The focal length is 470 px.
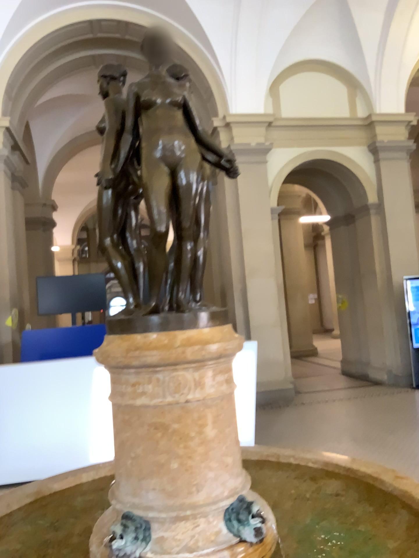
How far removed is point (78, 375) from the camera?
468 cm

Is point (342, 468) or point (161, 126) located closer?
point (161, 126)

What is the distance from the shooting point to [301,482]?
7.21 ft

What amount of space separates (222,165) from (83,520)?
5.50ft

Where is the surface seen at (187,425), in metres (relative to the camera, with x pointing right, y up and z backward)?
(-0.07, -0.47, -1.49)

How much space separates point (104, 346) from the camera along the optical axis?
1549 mm

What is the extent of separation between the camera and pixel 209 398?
5.00 feet

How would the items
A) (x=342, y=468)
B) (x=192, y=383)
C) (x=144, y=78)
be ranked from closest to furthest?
(x=192, y=383)
(x=144, y=78)
(x=342, y=468)

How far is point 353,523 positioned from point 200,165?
1.47 metres

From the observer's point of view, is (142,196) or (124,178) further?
(124,178)

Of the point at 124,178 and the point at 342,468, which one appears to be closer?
the point at 124,178

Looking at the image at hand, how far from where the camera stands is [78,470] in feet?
7.84

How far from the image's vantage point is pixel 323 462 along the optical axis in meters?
2.25

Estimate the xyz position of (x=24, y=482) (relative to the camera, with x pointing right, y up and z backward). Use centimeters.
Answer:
(-90, -99, -227)

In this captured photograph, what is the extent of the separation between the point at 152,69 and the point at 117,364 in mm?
1003

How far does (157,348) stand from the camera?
58.3 inches

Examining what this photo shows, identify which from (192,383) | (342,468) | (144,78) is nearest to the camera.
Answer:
(192,383)

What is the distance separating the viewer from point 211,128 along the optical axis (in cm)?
173

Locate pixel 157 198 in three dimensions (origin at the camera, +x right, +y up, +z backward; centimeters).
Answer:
(-17, 25, -151)

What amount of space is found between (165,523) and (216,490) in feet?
0.59

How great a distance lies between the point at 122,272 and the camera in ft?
5.62

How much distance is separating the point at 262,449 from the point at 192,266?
126cm

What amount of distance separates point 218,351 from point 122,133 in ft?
2.74
